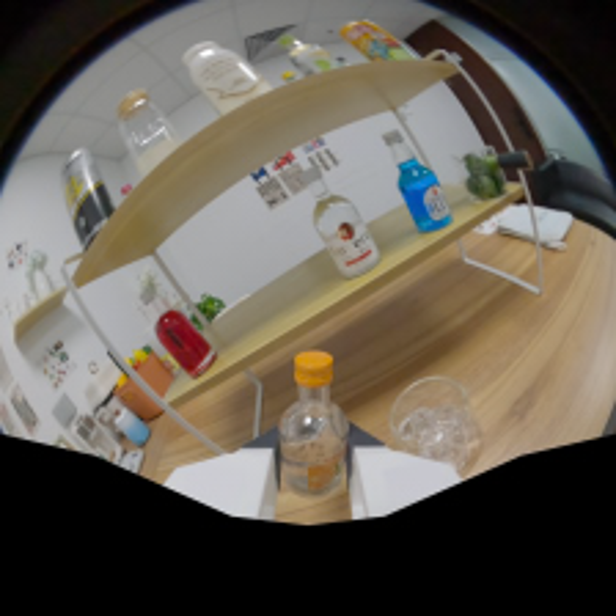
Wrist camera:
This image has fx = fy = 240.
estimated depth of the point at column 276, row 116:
15.5 cm
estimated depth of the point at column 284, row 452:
9.9 cm
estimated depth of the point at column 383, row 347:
35.3 cm
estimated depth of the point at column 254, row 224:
186.3 cm
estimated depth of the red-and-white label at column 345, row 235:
18.1 cm
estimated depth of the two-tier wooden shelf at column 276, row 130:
19.2 cm
